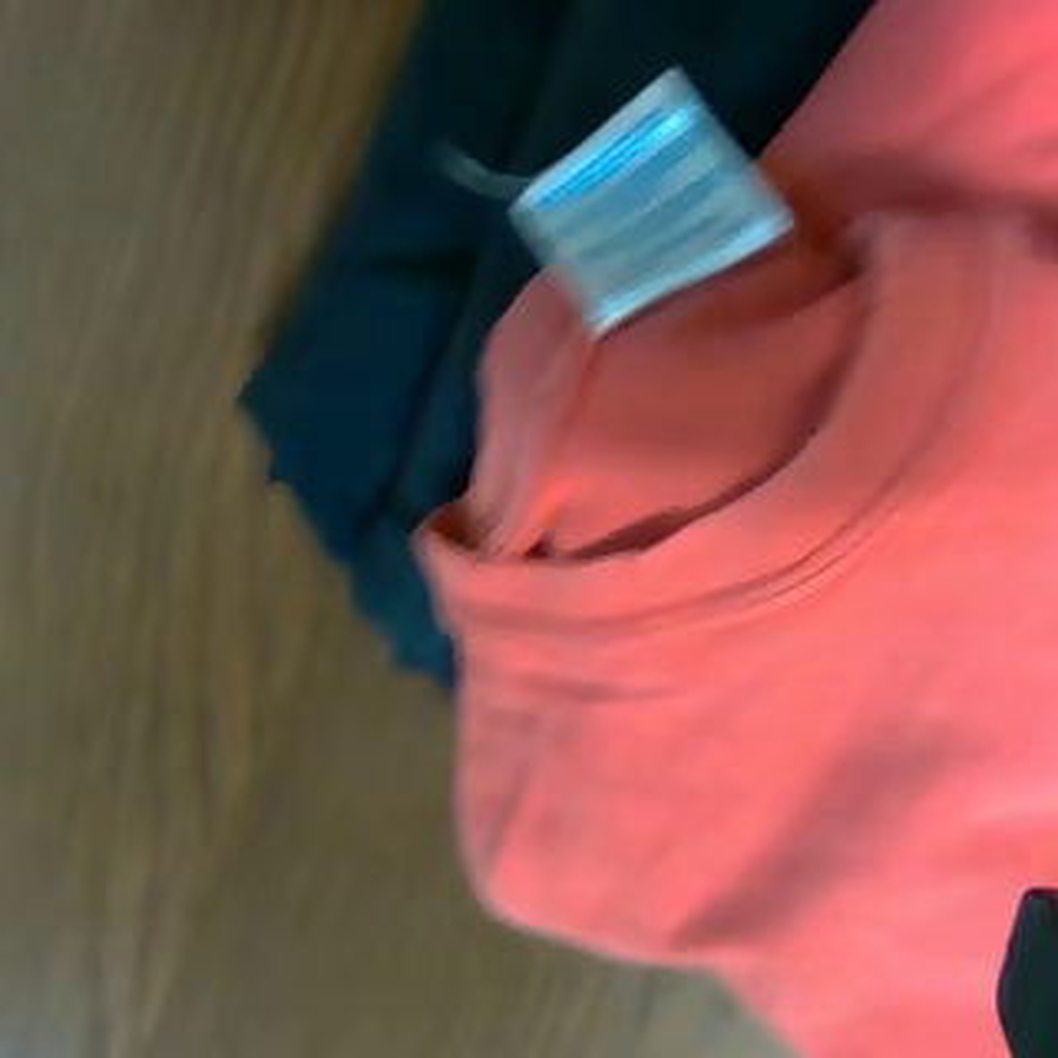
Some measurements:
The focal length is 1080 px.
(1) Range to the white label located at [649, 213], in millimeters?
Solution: 174 millimeters
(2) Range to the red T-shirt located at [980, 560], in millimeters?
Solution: 176 millimeters
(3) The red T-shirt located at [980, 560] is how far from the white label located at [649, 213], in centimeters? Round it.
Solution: 8 centimeters
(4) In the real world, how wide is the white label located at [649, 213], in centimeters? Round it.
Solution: 3 centimeters
